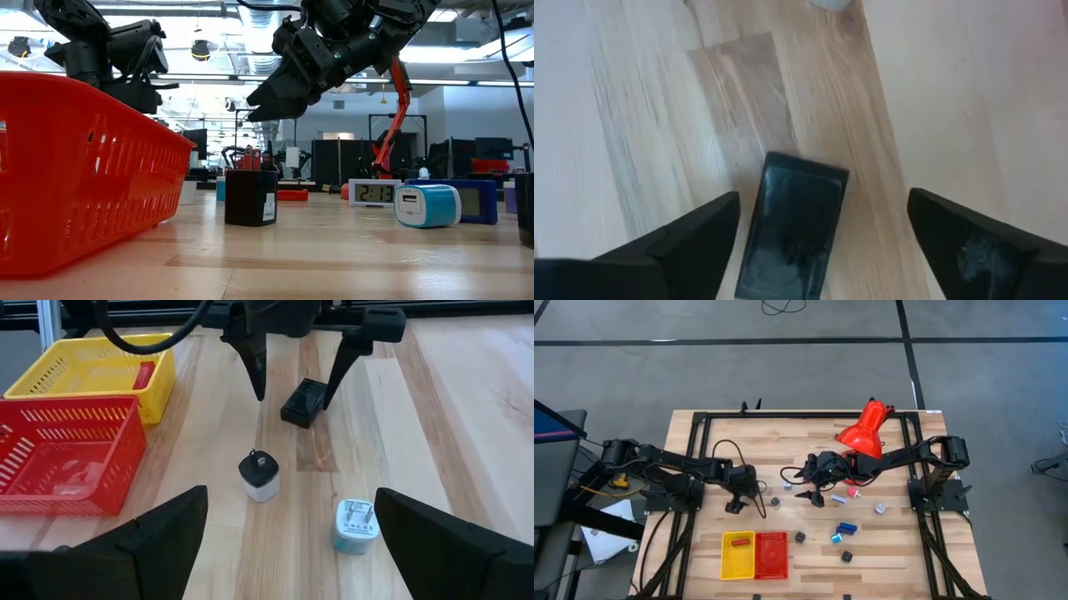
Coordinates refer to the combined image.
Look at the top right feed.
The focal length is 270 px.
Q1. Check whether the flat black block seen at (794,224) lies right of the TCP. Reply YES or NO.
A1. NO.

